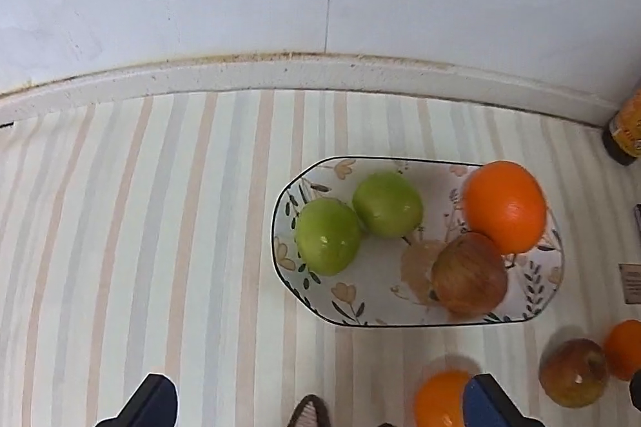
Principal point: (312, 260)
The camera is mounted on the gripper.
Could you estimate the x, y, z coordinates of the green apple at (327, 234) relative to the camera? I'd like them in centimeters, and the axes are x right, y down, z forward.
(0.8, -2.5, 30.4)

